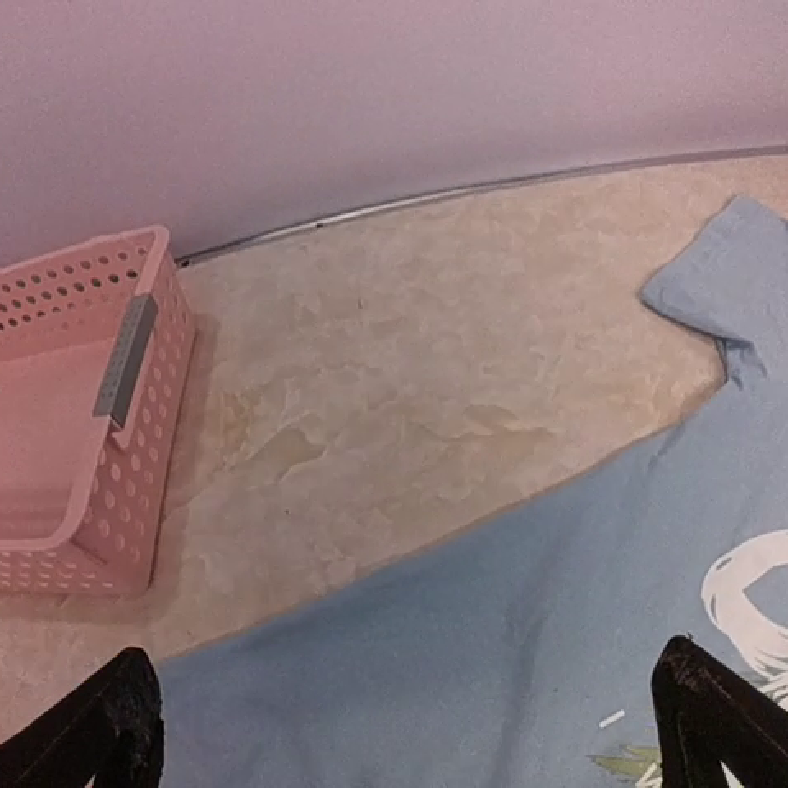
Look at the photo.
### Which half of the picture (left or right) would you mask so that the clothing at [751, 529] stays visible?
left

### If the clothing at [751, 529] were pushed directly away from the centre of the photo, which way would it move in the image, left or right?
right

